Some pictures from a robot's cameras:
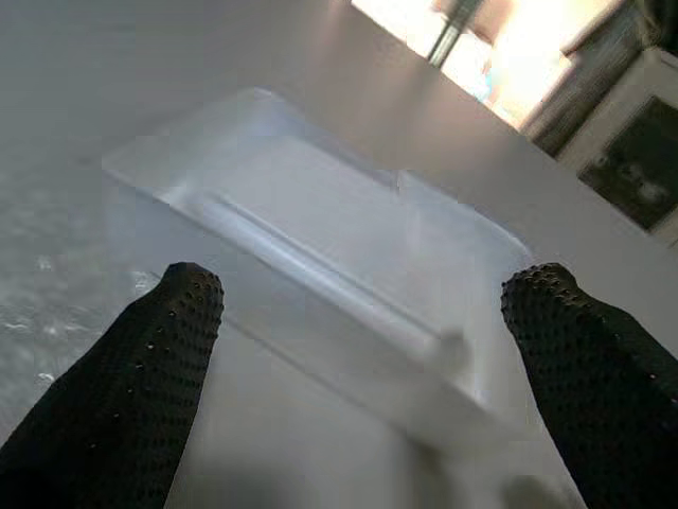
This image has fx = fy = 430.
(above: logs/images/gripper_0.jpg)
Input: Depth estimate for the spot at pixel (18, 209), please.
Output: approximately 126 mm
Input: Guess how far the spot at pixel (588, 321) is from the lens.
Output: approximately 72 mm
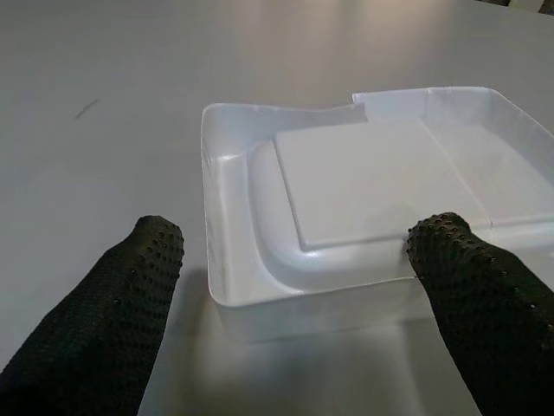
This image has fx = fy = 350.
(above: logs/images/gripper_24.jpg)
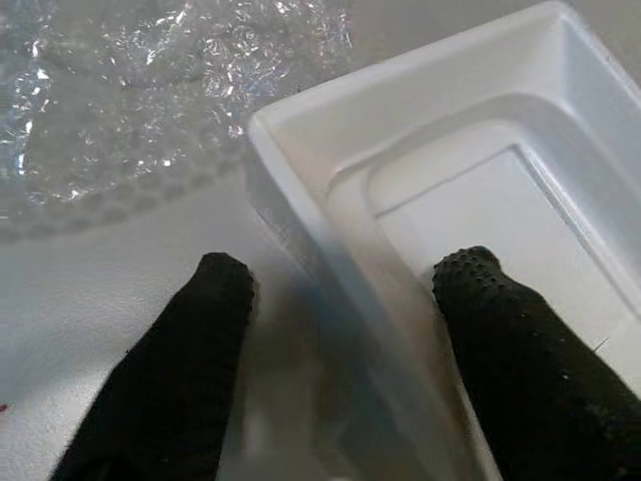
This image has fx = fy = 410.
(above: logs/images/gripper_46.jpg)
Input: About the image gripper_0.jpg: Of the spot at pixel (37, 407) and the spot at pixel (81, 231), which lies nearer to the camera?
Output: the spot at pixel (37, 407)
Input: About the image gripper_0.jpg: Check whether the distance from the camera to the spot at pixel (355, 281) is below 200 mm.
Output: yes
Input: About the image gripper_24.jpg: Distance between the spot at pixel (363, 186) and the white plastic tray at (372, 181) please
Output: approximately 5 mm
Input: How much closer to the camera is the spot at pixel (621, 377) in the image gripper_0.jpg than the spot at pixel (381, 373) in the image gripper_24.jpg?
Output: 38 mm
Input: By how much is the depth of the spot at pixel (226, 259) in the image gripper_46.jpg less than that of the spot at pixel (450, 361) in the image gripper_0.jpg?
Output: 23 mm
